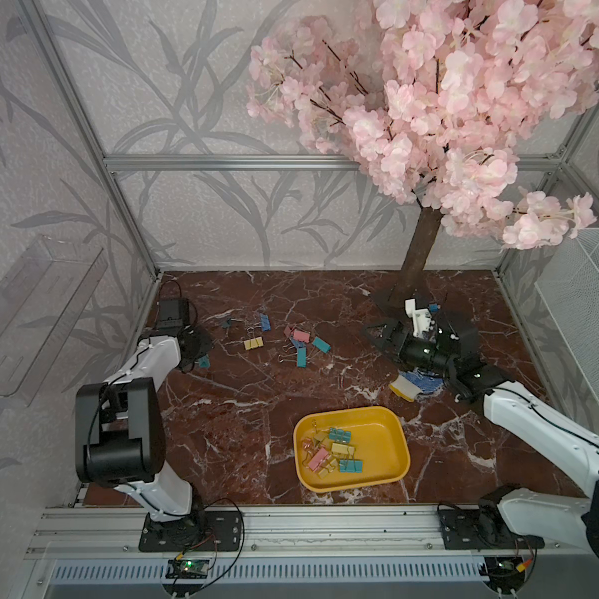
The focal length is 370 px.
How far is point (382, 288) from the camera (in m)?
1.18
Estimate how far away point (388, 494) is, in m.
0.80
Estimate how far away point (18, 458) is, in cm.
71.8
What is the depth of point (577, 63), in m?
0.45
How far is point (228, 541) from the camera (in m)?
0.73
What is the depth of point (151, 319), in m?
1.12
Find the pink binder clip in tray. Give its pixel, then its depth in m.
(321, 454), 0.824 m
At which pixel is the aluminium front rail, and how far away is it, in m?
(347, 530), 0.765 m
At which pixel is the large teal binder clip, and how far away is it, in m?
(317, 342), 1.043 m
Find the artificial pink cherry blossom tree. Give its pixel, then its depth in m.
(424, 104), 0.481 m
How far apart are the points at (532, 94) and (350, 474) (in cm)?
77.7
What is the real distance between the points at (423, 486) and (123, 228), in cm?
106.2
